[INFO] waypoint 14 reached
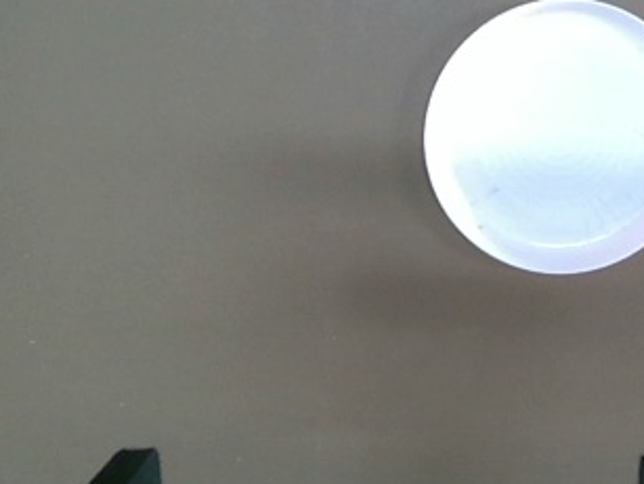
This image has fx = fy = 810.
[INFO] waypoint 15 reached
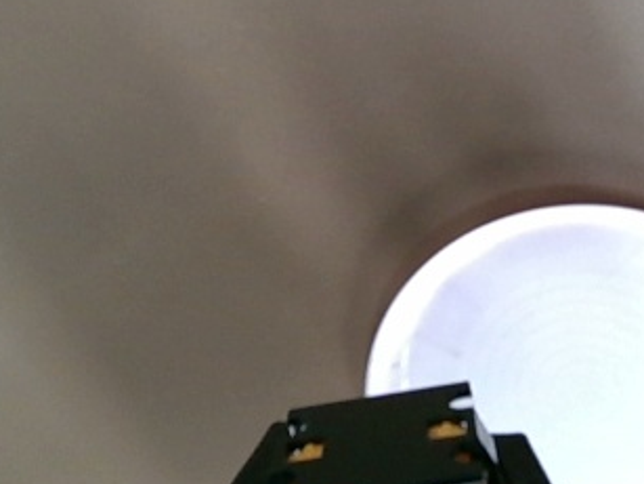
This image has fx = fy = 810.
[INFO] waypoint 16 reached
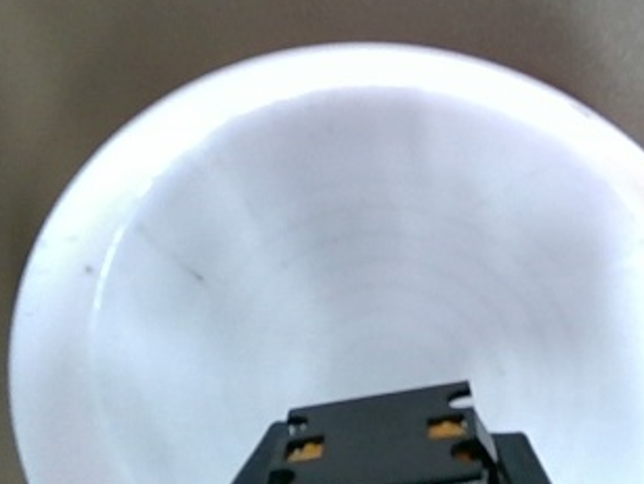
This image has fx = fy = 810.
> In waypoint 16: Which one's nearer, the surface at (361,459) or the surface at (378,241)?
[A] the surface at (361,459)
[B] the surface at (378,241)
A
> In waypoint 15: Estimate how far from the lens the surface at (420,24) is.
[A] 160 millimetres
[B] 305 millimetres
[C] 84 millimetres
B
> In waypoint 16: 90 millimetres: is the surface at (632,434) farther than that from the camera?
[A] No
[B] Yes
B
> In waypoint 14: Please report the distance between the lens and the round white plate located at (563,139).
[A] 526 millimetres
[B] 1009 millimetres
A
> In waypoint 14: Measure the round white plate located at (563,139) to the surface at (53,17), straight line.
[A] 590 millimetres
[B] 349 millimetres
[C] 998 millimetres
B
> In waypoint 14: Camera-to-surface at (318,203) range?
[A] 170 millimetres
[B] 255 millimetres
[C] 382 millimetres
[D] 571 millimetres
D
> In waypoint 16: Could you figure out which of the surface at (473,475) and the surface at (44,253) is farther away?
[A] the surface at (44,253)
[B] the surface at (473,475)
A
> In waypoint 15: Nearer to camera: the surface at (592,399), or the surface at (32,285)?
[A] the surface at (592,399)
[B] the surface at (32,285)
A
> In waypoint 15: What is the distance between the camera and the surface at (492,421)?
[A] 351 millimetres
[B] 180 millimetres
A
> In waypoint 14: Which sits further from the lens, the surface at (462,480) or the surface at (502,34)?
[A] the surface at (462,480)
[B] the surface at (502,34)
A
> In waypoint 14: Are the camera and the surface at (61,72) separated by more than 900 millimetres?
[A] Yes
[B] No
B
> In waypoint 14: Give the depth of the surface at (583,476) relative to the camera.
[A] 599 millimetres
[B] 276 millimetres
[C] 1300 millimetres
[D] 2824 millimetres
A
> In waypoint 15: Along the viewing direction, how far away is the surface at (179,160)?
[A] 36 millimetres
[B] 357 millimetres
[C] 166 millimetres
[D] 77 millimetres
B
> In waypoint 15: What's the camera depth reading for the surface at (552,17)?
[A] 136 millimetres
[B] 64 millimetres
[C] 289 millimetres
C
